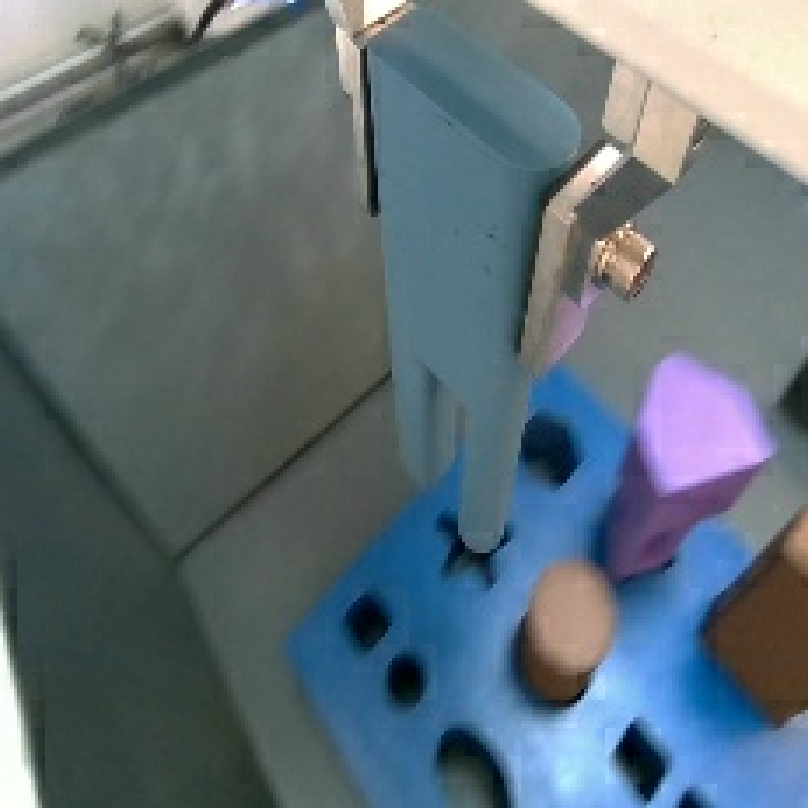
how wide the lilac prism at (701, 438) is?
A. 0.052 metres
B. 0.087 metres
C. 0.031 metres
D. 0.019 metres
A
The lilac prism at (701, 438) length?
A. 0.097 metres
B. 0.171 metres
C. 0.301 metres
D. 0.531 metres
A
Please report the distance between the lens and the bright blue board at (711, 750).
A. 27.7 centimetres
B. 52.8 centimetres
A
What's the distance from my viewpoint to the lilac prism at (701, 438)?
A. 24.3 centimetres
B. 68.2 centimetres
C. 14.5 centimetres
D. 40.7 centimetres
A
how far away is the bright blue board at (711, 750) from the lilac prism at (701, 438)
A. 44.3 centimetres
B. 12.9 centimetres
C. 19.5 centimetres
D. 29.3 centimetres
B
